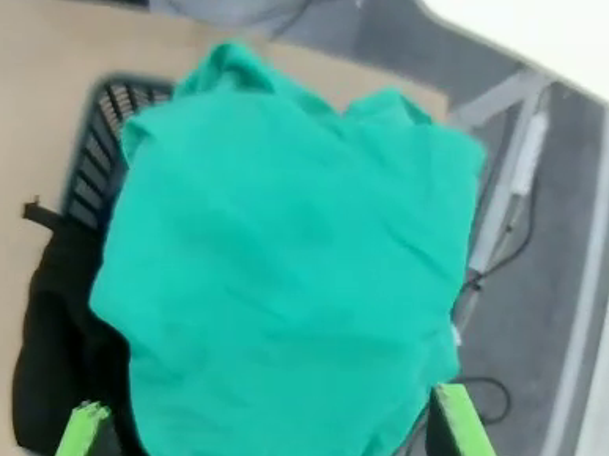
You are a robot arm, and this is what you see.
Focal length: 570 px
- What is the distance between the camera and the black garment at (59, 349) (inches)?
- roughly 14 in
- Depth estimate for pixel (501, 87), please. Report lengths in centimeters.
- roughly 97 cm
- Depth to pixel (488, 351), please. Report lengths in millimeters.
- roughly 1552 mm
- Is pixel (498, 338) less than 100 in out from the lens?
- yes
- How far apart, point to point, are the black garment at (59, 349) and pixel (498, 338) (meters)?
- roughly 1.43 m
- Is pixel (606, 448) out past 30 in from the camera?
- yes
